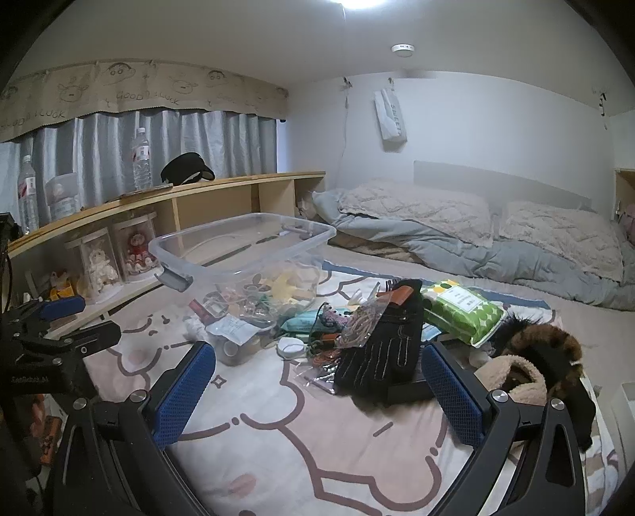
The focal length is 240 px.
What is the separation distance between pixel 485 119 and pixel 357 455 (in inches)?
58.35

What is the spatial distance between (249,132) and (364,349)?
136.2 cm

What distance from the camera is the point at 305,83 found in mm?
1265

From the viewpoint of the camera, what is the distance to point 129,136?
0.663 meters

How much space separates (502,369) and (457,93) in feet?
4.511

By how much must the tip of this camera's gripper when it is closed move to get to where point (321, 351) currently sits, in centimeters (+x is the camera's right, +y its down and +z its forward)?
(0.3, 10.5, 30.0)

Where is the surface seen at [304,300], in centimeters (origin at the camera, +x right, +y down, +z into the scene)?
(-3.8, 6.8, 61.7)

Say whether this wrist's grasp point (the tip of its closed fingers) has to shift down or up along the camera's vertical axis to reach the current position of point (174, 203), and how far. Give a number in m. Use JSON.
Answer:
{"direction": "up", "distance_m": 0.267}

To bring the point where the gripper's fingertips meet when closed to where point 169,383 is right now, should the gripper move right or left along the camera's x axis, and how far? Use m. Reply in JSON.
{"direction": "left", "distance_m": 0.058}

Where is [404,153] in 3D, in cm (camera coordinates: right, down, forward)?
(47.2, -67.4, 119.5)

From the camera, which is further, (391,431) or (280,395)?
(280,395)

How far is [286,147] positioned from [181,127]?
79.7 cm

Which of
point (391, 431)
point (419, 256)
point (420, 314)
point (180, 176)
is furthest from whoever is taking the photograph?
point (419, 256)

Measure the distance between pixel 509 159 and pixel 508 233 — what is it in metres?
0.547

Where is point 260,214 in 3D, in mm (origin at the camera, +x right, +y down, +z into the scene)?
(-169, -170, 678)

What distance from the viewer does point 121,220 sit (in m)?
0.587

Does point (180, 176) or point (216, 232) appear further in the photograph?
point (180, 176)

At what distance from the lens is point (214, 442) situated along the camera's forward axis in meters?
0.254

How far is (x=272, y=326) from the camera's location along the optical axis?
488 mm

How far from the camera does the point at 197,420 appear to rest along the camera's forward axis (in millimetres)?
283

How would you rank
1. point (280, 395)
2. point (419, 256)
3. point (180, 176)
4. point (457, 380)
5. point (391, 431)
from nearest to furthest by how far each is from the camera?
point (457, 380) → point (391, 431) → point (280, 395) → point (180, 176) → point (419, 256)

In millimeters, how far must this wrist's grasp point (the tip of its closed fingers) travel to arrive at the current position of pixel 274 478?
230

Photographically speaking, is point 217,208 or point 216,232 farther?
point 217,208

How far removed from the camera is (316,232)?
62.7cm

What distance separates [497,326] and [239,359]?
19.30 inches

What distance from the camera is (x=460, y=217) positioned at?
0.820 meters

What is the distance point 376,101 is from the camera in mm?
1067
